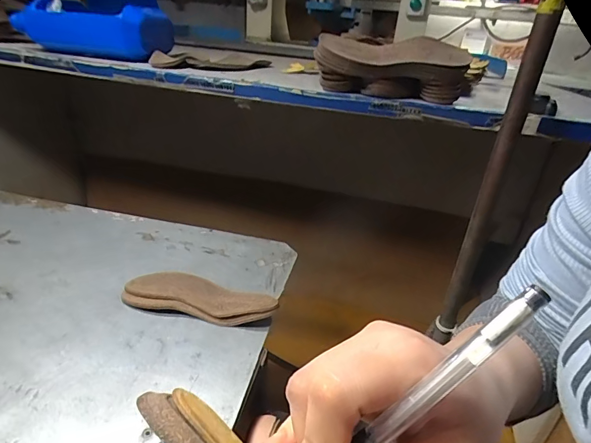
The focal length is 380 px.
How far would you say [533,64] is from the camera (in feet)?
1.500

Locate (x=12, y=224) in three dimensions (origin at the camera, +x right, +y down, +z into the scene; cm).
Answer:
(-54.0, 0.6, 72.1)

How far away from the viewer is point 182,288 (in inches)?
22.27

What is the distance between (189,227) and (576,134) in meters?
0.676

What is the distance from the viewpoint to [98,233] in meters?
0.732

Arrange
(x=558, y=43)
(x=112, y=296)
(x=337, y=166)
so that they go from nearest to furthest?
(x=112, y=296) → (x=337, y=166) → (x=558, y=43)

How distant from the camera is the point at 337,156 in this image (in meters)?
1.223

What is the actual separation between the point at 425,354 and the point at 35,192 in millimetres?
1540

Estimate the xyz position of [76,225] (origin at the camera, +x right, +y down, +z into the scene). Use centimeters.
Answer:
(-43.9, 0.9, 75.5)

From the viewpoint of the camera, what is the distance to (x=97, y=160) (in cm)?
135.7

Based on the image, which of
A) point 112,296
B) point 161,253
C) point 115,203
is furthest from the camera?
point 115,203

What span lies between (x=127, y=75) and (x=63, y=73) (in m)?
0.124

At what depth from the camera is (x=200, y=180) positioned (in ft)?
4.813

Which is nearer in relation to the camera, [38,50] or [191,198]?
[38,50]

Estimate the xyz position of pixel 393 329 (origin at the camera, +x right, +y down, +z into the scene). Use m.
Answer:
(0.044, 0.049, 0.170)

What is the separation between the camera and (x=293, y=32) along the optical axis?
226.2cm

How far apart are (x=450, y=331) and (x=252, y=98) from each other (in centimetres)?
52.9

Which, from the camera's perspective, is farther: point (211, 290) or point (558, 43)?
point (558, 43)

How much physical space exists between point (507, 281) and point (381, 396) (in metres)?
0.277

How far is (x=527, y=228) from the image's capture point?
109.0 cm

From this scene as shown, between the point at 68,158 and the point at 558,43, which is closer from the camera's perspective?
the point at 68,158

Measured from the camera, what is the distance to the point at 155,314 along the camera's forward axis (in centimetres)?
54.2

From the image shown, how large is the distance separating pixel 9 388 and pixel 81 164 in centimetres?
109.4
